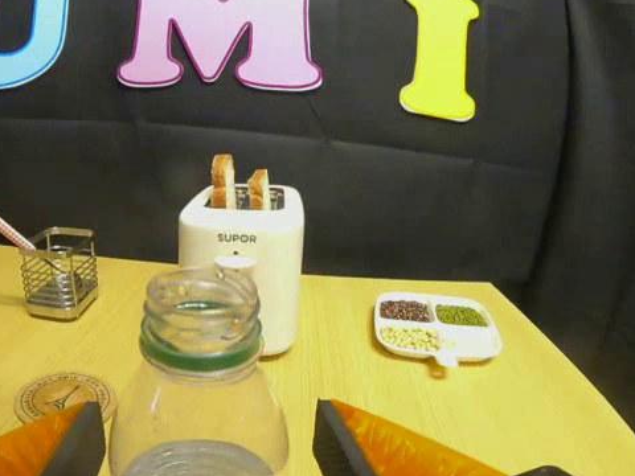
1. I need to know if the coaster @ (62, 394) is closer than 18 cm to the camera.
no
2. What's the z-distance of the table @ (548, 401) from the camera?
36.6 cm
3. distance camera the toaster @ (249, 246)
37.2 cm
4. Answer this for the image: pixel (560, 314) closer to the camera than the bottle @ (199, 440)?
no
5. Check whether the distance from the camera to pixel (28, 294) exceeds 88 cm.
no
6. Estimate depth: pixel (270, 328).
40.3 cm
